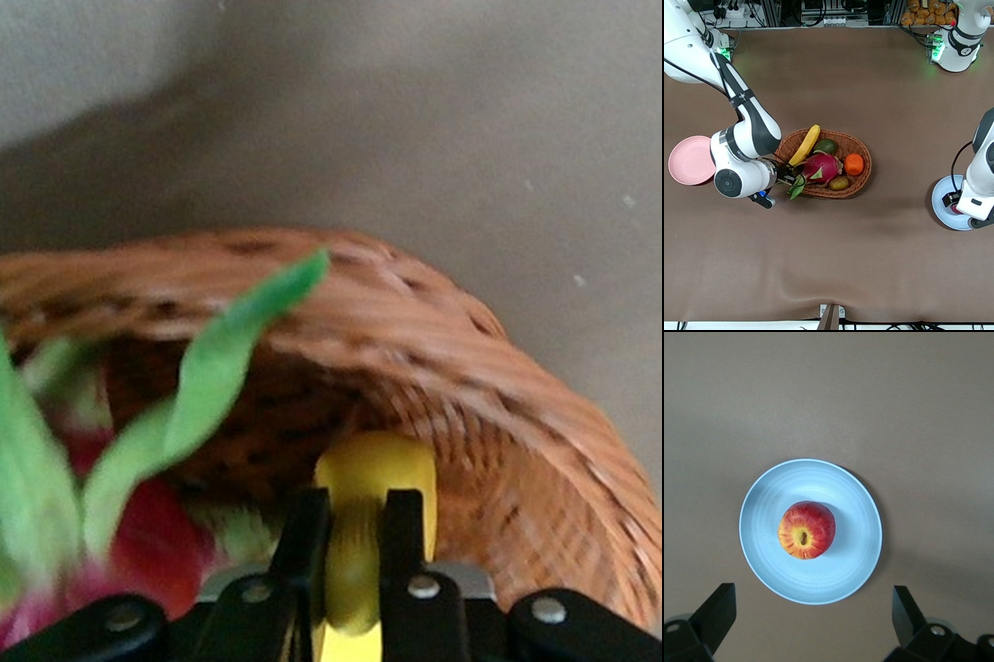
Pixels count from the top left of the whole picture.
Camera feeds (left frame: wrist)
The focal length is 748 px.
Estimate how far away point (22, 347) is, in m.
0.15
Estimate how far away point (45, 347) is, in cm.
17.6
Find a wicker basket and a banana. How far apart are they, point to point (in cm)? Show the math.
Wicker basket: pixel (539, 447), depth ≈ 16.4 cm
Banana: pixel (364, 535), depth ≈ 14.6 cm
Offset across the image ≈ 4.0 cm
Depth offset = 16.4 − 14.6 = 1.8 cm
Distance = √(offset across the image² + depth offset²) = √(4.0² + 1.8²) = 4.4 cm
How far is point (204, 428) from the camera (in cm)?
13.2
